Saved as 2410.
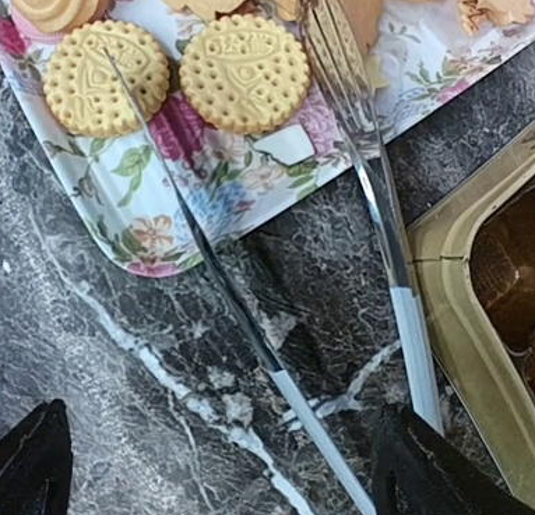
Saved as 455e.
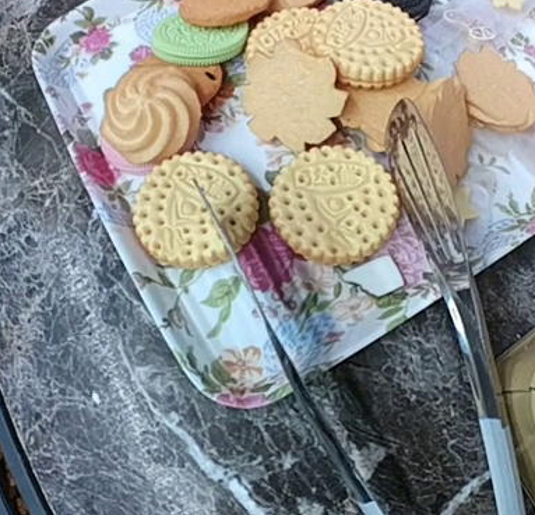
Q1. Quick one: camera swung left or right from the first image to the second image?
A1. left

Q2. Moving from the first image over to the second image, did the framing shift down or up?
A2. up

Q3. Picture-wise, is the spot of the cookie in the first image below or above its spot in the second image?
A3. above

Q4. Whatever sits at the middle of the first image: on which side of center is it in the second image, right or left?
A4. right

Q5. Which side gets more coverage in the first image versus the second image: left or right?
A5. right

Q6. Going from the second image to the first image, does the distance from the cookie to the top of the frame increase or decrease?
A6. decrease

